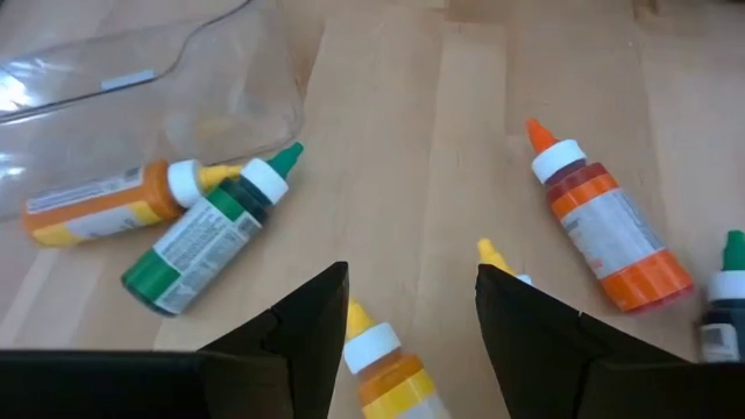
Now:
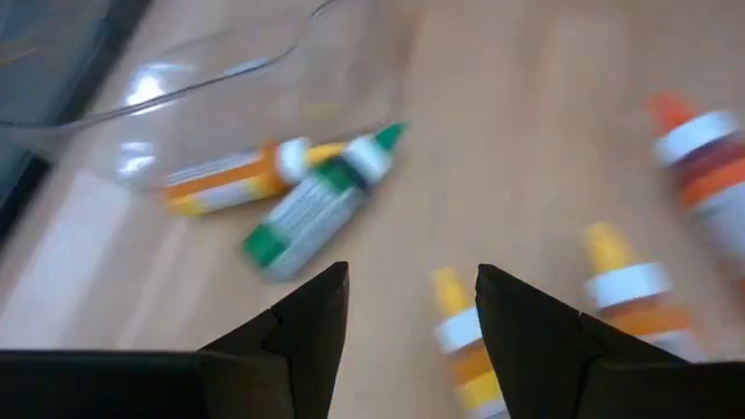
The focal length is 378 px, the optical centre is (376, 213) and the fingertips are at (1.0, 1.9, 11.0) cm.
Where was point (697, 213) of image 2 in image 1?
[564, 226]
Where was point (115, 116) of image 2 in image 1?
out of view
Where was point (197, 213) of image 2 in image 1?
[68, 244]
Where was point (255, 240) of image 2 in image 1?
[140, 270]
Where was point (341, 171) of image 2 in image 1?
[234, 195]
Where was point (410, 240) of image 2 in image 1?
[311, 263]
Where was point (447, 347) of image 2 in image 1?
[355, 367]
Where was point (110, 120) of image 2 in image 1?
out of view
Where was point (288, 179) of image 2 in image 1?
[177, 204]
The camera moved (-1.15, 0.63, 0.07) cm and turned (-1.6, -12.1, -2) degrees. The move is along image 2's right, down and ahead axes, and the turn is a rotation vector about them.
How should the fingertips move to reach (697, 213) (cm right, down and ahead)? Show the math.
Same point in image 1: (564, 226)
Lens distortion: small, but the shift is too small to rely on once the turn is undone
Estimated depth ≈ 18.4 cm
Right of the camera ≈ 15.9 cm
Down from the camera ≈ 0.0 cm
From the fingertips = (right, down, depth) - fingertips = (15.9, 0.0, 18.4) - (1.0, 1.9, 11.0) = (14.9, -1.9, 7.4) cm
Would the fingertips close on that exact spot? no
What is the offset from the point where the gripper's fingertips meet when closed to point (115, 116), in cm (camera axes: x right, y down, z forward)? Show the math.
Same point in image 1: out of view, so can't triangulate
Estimated depth ≈ 20.0 cm
Right of the camera = (x - centre x) · depth / focal length = (115 - 376) · 20.0 / 378 = -13.8 cm
Down from the camera = (y - centre y) · depth / focal length = (116 - 213) · 20.0 / 378 = -5.1 cm
From the fingertips = (right, down, depth) - fingertips = (-13.8, -5.1, 20.0) - (1.0, 1.9, 11.0) = (-14.8, -7.0, 9.0) cm
Would the fingertips close on that exact spot? no
